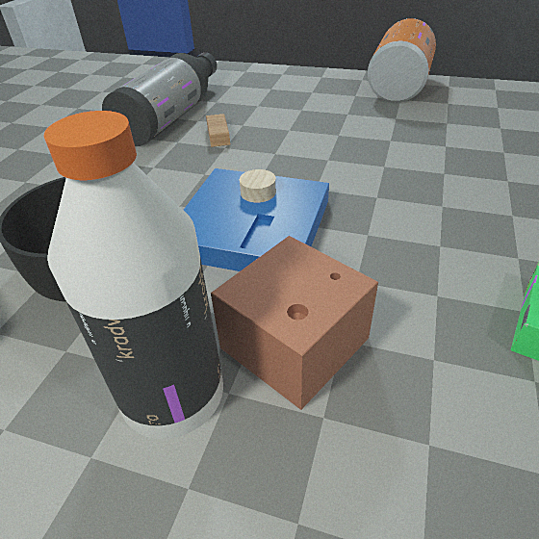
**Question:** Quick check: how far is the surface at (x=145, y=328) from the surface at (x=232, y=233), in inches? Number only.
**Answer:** 7

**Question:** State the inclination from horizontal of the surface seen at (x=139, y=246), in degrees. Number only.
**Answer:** 61

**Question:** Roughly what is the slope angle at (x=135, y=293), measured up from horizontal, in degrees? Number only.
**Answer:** 90

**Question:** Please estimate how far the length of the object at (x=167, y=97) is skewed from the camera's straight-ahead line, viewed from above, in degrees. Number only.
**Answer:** 24

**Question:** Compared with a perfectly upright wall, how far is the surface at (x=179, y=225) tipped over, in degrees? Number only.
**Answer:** 29

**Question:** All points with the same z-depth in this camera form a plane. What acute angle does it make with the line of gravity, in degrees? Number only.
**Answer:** 42

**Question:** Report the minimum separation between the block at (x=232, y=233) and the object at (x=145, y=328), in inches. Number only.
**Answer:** 3

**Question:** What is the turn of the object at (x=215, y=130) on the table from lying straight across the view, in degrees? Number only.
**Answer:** 80

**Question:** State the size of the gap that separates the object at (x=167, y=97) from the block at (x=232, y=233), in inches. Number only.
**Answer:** 4

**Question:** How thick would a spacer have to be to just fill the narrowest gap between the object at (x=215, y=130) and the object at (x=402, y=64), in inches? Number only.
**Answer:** 8

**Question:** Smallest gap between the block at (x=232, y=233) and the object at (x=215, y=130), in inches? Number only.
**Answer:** 3

